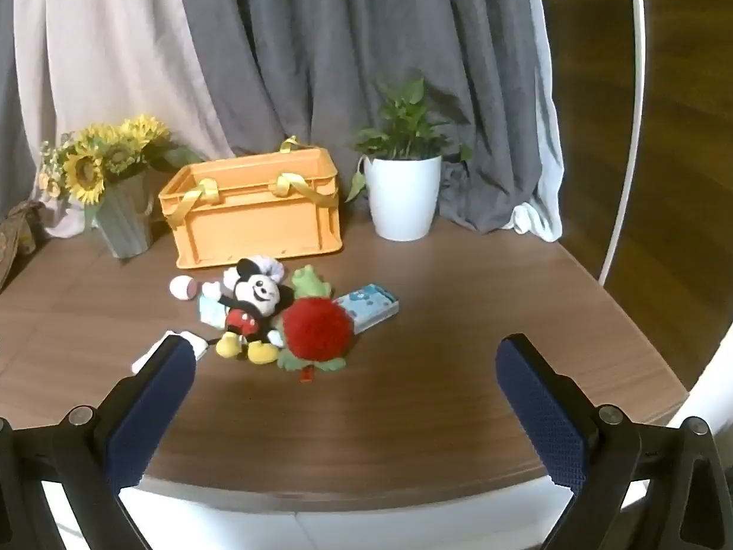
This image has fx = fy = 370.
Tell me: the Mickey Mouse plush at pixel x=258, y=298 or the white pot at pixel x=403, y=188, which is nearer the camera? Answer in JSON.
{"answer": "Mickey Mouse plush"}
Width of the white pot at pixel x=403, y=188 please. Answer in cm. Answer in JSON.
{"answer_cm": 12.0}
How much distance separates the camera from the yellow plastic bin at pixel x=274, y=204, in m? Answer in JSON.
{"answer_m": 0.569}
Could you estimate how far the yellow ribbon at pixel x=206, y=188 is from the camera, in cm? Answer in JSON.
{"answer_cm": 52.6}
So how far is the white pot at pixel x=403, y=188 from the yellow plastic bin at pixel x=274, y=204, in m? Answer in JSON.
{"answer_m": 0.209}
